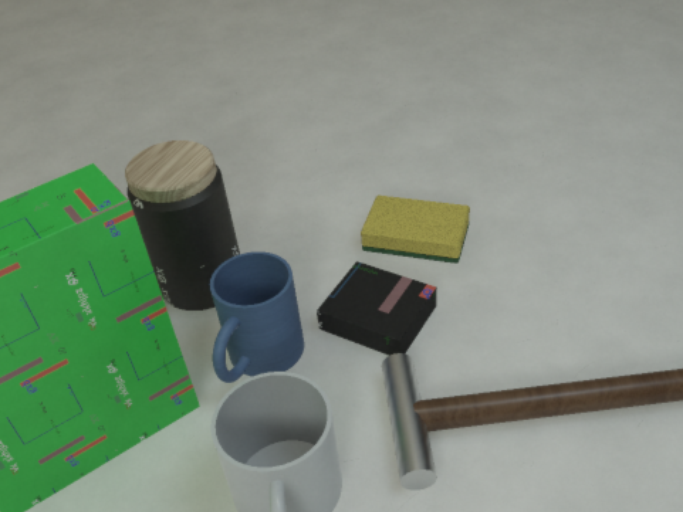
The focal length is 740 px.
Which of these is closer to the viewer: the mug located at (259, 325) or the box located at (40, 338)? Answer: box
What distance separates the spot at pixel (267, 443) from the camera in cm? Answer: 56.9
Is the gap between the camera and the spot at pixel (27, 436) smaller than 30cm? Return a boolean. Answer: False
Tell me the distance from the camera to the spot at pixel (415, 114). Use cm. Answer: 93.1
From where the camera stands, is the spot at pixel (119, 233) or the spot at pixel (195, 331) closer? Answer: spot at pixel (119, 233)
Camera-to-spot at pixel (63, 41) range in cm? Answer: 117.7
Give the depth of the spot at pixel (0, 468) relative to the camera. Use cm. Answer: 51.5
